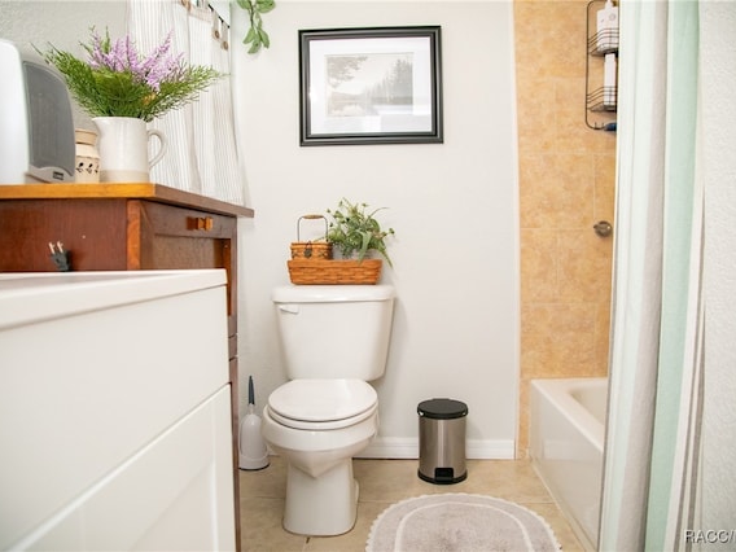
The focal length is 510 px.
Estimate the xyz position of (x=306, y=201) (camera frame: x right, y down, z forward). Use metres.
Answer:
(-0.28, -0.34, 2.30)

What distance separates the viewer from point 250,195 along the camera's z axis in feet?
7.56

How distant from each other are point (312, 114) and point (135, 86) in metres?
1.29

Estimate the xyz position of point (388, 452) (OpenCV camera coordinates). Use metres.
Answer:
(0.09, 0.81, 2.32)

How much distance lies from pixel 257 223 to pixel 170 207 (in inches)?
52.3

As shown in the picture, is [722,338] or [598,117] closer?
[722,338]

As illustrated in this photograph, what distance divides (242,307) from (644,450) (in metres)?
1.84

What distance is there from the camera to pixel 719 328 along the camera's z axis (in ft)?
2.07

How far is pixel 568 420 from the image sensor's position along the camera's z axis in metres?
1.81

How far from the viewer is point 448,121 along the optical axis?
89.0 inches

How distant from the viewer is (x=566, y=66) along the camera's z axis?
222 centimetres

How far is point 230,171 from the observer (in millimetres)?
2130

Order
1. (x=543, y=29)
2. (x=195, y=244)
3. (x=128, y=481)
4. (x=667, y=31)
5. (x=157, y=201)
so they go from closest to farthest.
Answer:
(x=128, y=481)
(x=667, y=31)
(x=157, y=201)
(x=195, y=244)
(x=543, y=29)

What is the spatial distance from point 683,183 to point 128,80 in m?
1.02

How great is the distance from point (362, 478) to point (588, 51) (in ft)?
6.81

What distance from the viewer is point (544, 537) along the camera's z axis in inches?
65.6

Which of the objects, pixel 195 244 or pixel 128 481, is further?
pixel 195 244

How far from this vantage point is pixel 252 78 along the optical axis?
2.27 meters

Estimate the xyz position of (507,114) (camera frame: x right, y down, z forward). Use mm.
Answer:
(615, -713, 2249)

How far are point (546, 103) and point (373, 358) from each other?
4.38 feet

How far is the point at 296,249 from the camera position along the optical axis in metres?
2.14

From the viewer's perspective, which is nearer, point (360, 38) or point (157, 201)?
point (157, 201)

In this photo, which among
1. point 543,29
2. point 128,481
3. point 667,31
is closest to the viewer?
point 128,481
